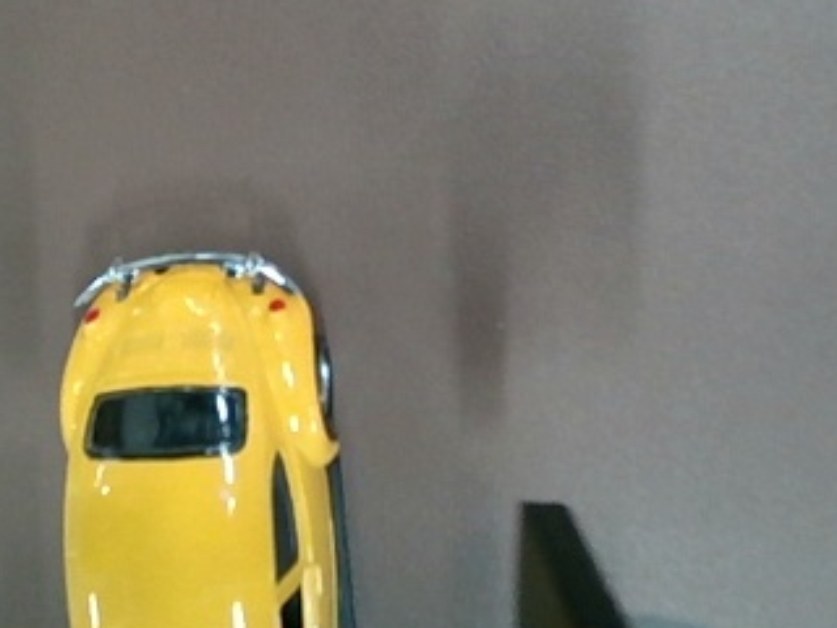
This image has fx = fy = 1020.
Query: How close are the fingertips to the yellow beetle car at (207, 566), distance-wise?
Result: approximately 0.5 in
